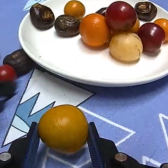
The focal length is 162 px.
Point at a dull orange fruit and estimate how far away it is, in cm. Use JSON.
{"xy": [62, 129], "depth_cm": 10.2}
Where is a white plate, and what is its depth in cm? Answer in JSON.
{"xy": [88, 70], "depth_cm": 19.2}
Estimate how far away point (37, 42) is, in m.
0.231
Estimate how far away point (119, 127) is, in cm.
14.9
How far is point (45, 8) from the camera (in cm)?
24.4
